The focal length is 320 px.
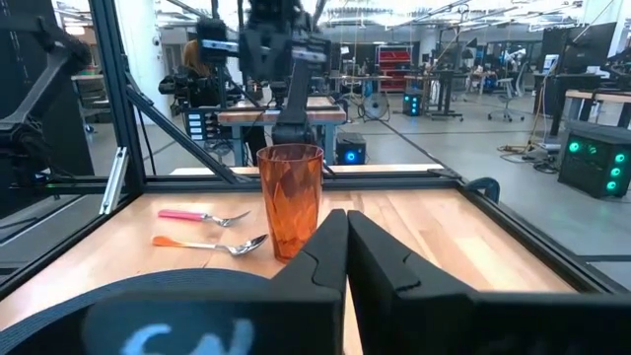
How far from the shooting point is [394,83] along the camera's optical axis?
513.6 centimetres

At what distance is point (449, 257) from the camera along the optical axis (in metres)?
0.526

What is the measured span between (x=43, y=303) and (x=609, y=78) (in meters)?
4.425

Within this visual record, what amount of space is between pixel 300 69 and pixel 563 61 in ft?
14.345

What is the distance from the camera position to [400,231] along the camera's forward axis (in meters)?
0.600

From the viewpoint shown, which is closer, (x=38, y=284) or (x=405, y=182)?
(x=38, y=284)

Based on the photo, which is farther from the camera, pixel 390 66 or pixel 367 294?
pixel 390 66

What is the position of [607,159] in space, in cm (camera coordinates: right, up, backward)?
(260.2, 15.7, -279.4)

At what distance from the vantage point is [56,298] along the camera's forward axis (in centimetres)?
42.9

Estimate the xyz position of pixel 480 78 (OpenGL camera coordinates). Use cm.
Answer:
(270.1, 160.0, -513.6)

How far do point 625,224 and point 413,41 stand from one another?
3577 mm

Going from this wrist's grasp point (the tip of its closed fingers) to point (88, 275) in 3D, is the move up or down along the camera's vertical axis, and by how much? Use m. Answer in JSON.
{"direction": "down", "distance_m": 0.131}

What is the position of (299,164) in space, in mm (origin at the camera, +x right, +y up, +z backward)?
(-20, 17, -426)

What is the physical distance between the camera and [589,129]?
117.48 inches

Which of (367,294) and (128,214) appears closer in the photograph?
(367,294)

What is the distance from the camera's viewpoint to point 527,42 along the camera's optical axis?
4.866m

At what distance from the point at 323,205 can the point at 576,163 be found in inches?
138.06

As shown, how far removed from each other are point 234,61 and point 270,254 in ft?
1.021

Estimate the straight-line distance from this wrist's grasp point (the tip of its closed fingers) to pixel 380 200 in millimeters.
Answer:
640

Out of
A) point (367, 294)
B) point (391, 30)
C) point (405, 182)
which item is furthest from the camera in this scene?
point (391, 30)

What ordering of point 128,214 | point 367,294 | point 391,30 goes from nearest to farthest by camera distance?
point 367,294 < point 128,214 < point 391,30

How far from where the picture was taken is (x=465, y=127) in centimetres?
507.5

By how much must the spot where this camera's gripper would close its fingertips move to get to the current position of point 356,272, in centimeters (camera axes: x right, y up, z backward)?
(0.1, -0.7, 2.3)

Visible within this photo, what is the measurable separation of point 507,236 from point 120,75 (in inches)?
32.71

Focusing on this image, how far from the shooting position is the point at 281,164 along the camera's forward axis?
427 mm

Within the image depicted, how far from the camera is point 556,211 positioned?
277.3cm

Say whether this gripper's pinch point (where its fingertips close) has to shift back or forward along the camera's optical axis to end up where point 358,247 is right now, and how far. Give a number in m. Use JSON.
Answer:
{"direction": "back", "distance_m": 0.025}
